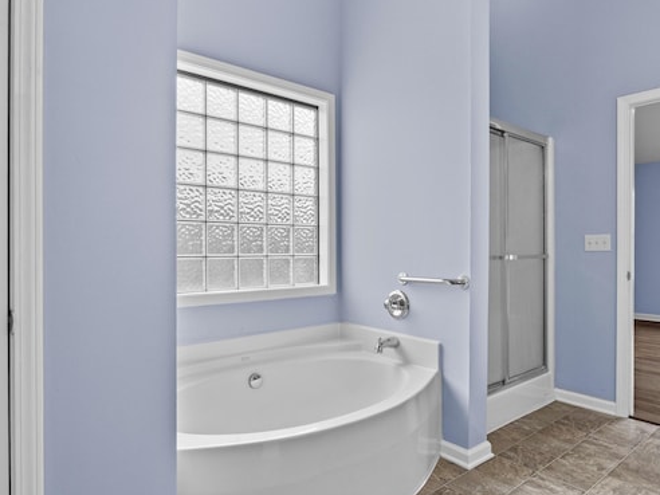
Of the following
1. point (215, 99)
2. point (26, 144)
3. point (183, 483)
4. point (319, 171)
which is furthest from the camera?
point (319, 171)

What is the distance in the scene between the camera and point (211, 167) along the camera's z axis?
2407mm

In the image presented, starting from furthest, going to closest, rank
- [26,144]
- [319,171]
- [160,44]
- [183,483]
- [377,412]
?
1. [319,171]
2. [377,412]
3. [183,483]
4. [160,44]
5. [26,144]

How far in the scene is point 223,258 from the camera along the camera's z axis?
8.02 feet

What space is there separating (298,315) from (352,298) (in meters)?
0.37

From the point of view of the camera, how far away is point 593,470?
80.8 inches

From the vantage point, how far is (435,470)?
6.72ft

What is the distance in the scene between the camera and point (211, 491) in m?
1.35

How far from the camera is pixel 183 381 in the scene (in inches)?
78.8

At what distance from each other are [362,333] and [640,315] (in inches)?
228

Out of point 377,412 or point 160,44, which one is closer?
point 160,44

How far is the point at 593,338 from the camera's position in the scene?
9.54ft

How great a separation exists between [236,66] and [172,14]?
133cm

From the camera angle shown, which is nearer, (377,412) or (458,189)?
(377,412)

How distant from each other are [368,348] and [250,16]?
2.00 m

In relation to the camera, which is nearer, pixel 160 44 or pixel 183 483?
pixel 160 44

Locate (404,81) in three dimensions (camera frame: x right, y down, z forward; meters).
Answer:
(0.41, -0.92, 2.44)

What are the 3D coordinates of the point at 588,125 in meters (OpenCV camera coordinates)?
(1.72, -0.81, 2.95)

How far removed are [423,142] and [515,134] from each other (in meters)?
0.88

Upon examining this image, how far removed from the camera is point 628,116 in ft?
9.09

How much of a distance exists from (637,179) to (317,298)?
20.1 ft

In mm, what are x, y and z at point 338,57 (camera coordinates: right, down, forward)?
(55, -1233, 2864)

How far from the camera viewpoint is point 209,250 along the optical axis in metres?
2.40
